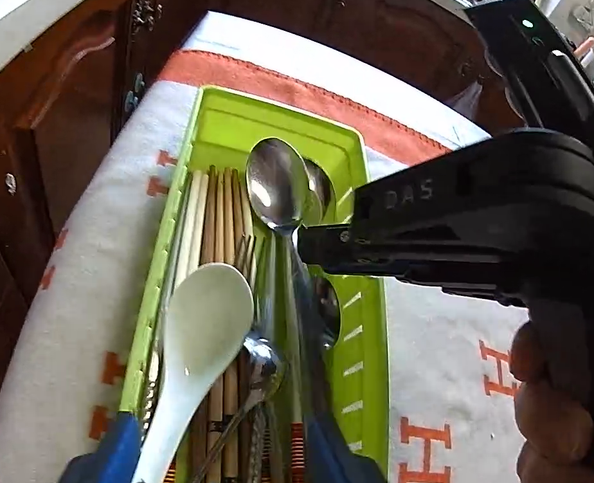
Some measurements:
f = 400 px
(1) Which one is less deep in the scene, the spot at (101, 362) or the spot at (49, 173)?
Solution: The spot at (101, 362).
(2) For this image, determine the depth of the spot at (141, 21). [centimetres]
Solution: 49.1 cm.
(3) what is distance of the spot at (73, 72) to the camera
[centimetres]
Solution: 35.3 cm.
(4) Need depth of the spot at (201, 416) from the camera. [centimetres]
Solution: 17.0 cm.
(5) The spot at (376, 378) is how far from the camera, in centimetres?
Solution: 18.1 cm.
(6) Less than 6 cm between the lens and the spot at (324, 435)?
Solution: No.
